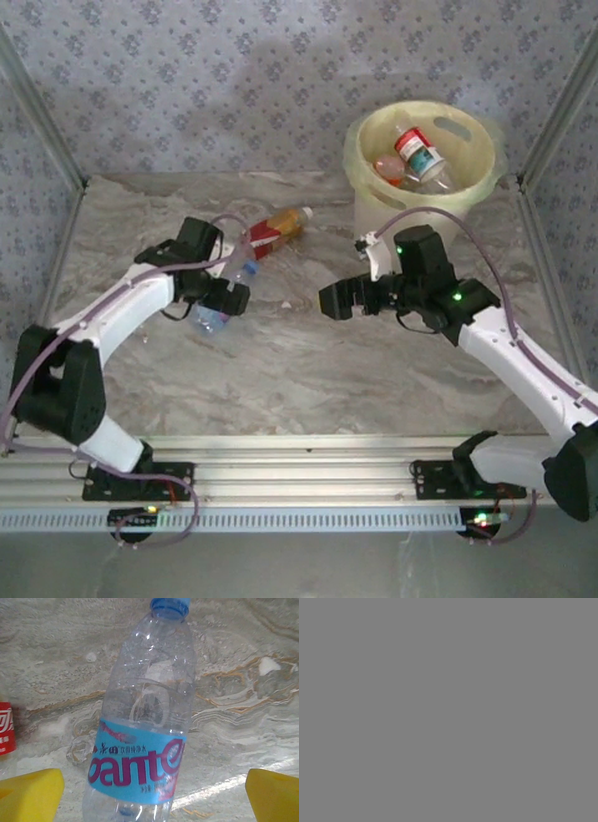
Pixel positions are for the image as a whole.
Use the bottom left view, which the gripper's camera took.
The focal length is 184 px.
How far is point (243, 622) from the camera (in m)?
0.18
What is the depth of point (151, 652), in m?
0.15
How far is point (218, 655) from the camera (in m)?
0.18
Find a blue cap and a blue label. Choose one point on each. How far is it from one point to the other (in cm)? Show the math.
Blue cap: pixel (170, 605), depth ≈ 14.1 cm
Blue label: pixel (137, 768), depth ≈ 11.7 cm
Offset in the image plane ≈ 12.1 cm
Depth offset = 14.1 − 11.7 = 2.4 cm
Distance = √(offset in the image plane² + depth offset²) = √(12.1² + 2.4²) = 12.3 cm
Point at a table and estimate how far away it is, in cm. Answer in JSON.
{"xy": [243, 654], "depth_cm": 18.4}
